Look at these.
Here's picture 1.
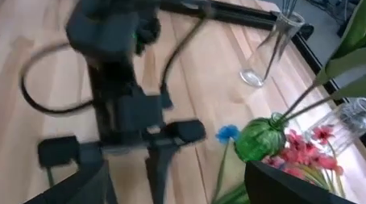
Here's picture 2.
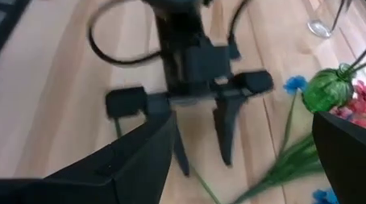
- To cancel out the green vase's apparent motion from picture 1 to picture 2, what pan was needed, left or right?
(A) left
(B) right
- (B)
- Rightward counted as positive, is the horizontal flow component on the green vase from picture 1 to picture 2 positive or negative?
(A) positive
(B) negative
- (A)
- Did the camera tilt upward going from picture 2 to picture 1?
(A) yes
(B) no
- (A)
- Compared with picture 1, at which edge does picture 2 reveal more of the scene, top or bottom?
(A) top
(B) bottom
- (B)
